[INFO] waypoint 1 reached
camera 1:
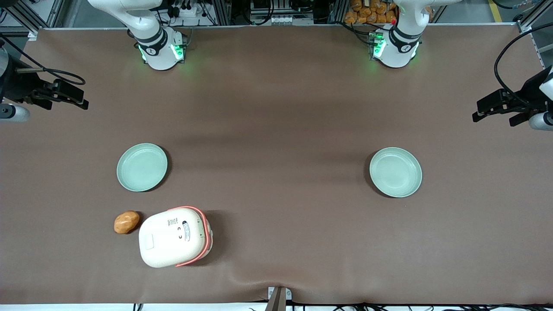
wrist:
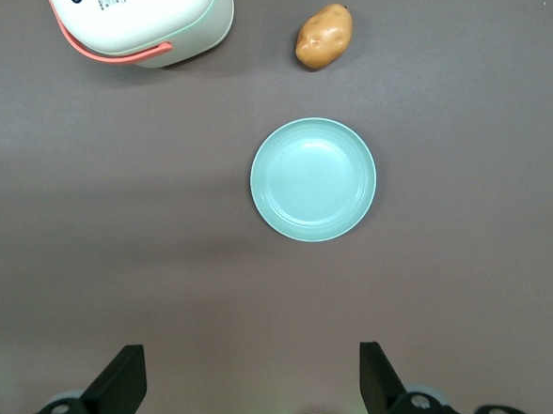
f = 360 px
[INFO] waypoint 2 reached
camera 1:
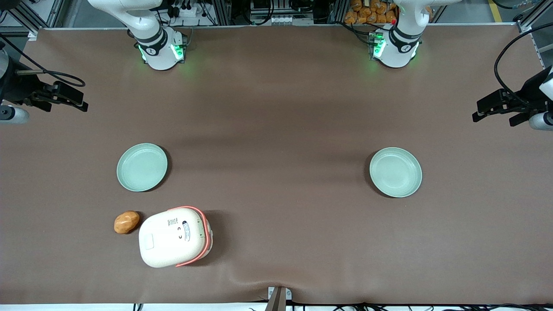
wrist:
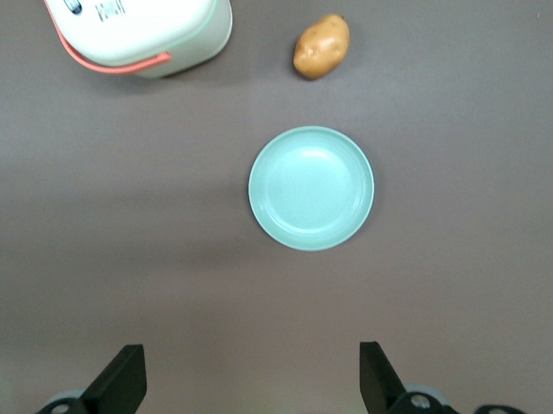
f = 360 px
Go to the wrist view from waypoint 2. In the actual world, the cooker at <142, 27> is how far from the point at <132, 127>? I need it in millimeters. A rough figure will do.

Roughly 219 millimetres.

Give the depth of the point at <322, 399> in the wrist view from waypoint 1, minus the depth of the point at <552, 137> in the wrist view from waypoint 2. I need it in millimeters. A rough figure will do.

114 millimetres.

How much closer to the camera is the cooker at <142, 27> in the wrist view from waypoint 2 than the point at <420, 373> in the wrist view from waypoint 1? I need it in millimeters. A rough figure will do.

250 millimetres.

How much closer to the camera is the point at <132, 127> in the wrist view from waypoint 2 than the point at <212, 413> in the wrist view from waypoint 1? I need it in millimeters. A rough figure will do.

106 millimetres.

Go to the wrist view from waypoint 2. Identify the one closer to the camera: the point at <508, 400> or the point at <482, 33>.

The point at <482, 33>.

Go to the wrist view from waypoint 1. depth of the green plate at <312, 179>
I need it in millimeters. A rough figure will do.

Roughly 587 millimetres.

